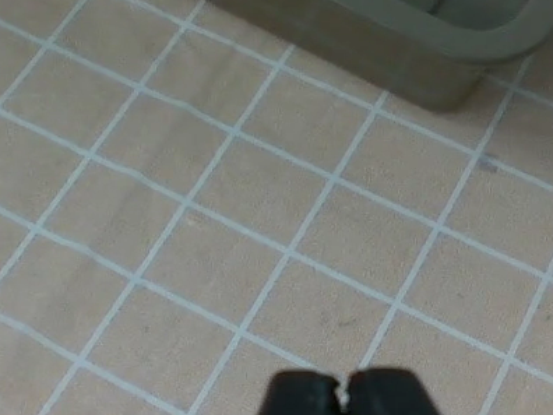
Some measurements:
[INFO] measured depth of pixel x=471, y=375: 19in.
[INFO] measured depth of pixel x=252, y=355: 19in.
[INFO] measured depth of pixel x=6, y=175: 21in.
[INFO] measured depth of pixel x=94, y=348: 19in.
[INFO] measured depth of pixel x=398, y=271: 20in.
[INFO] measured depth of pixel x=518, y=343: 19in.
